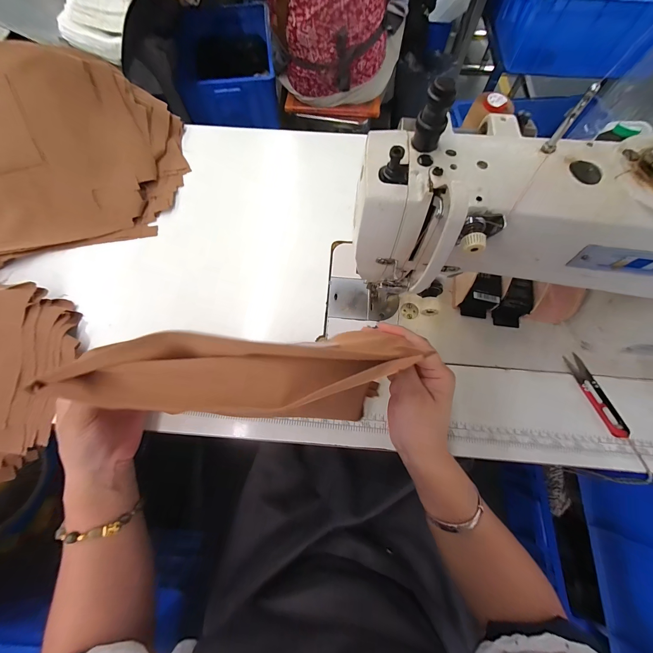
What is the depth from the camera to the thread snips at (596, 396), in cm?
35.6
